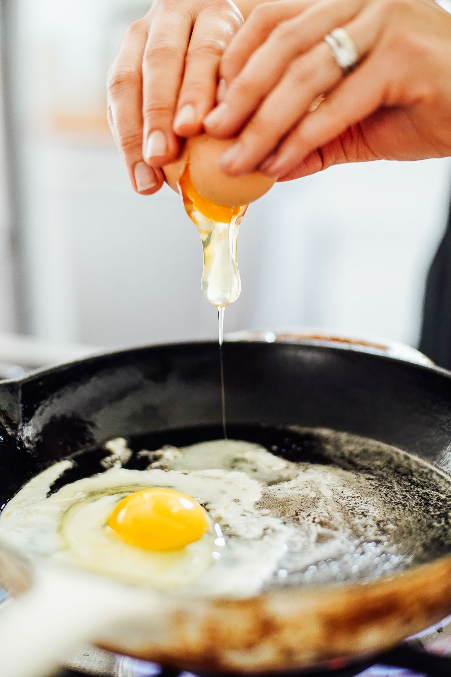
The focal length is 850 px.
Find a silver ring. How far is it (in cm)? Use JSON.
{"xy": [343, 49], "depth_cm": 35.6}
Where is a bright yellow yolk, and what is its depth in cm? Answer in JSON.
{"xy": [159, 520], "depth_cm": 37.0}
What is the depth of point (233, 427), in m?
0.48
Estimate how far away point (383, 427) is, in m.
0.47
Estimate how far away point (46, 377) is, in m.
0.44
